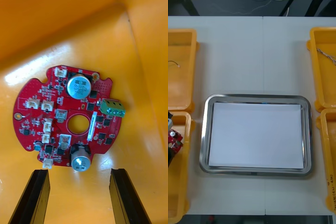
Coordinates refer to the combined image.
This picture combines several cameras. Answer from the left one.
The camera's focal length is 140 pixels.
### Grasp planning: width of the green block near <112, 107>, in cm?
1.9 cm

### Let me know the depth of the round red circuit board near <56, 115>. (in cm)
11.2 cm

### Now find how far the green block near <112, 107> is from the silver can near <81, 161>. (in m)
0.051 m

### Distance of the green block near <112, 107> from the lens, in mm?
101 mm

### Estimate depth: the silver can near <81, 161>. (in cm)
11.2 cm

